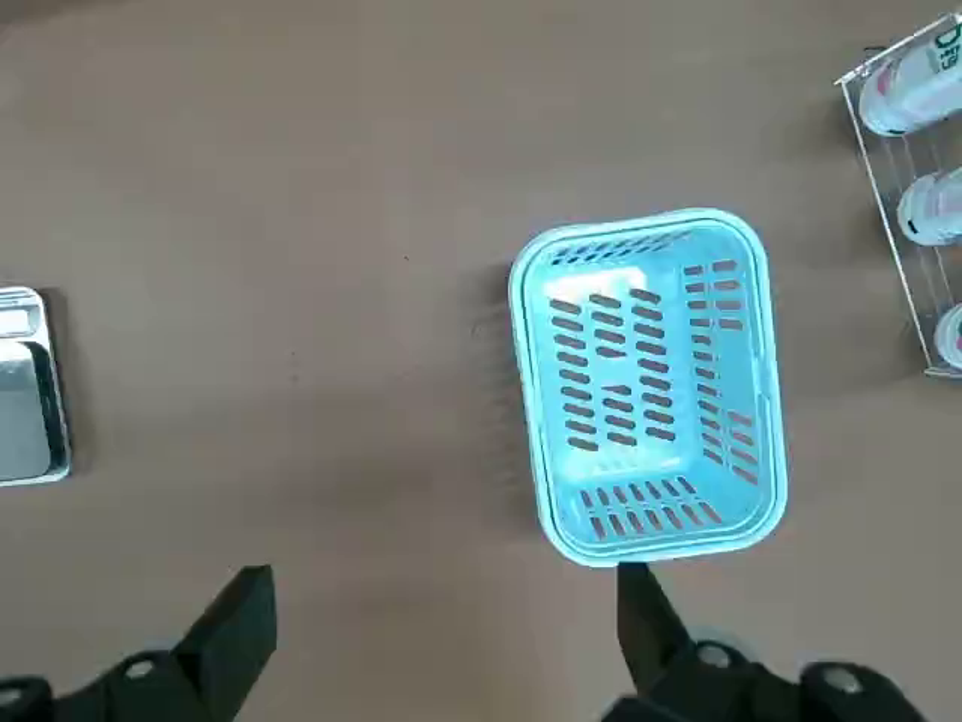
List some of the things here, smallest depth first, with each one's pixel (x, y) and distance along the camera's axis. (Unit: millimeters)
- white bottle: [916, 89], 480 mm
- metal wire rack: [931, 277], 584 mm
- silver metal tray: [35, 447], 590 mm
- light blue plastic basket: [647, 348], 591 mm

